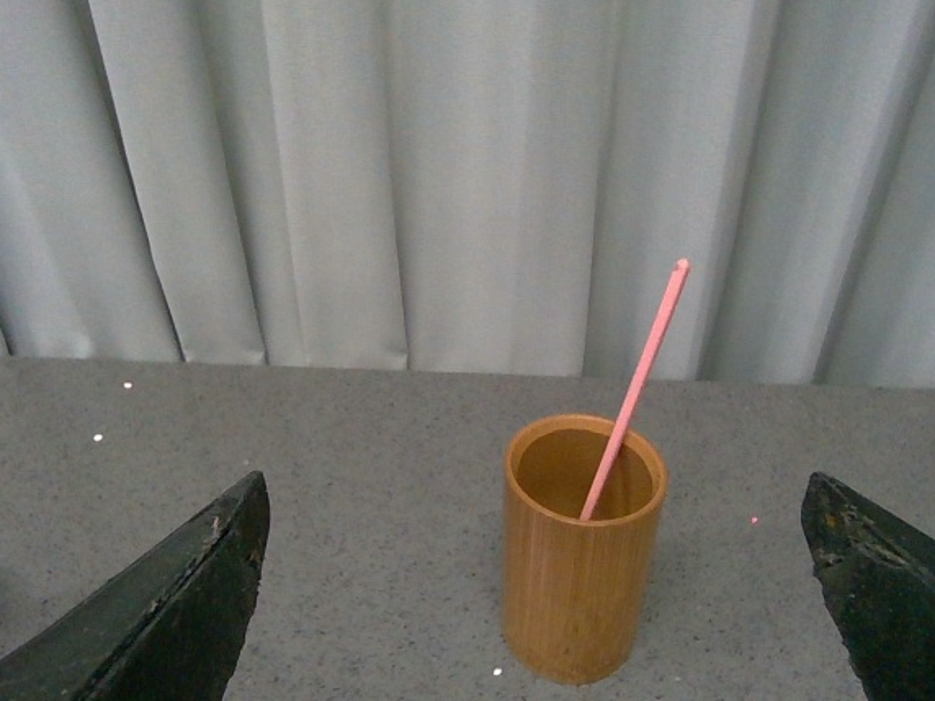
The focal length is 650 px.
Taking its longest dimension, the cup at (576, 572) measures about 0.15 meters.
The span of the cup at (576, 572) from edge to edge is 0.07 meters.
